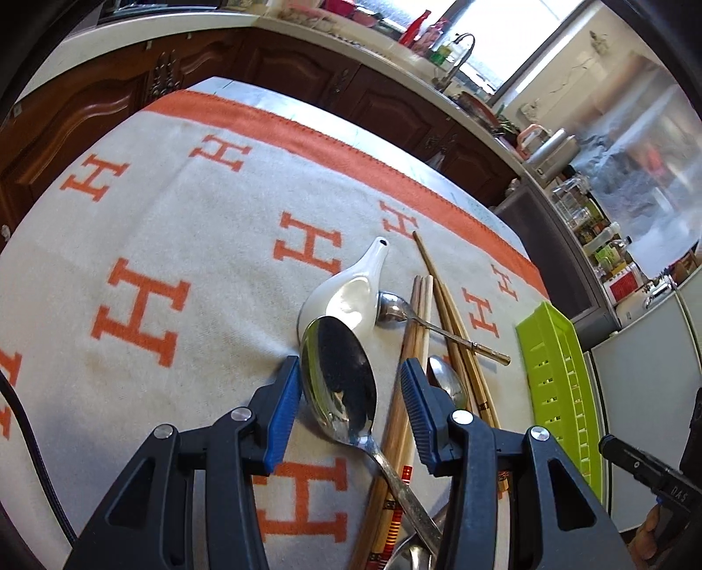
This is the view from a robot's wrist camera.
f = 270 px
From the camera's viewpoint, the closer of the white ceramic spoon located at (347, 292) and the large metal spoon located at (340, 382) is the large metal spoon.
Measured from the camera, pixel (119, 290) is 97 mm away.
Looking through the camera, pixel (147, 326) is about 99 mm away.
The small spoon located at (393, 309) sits 174 mm from the camera.
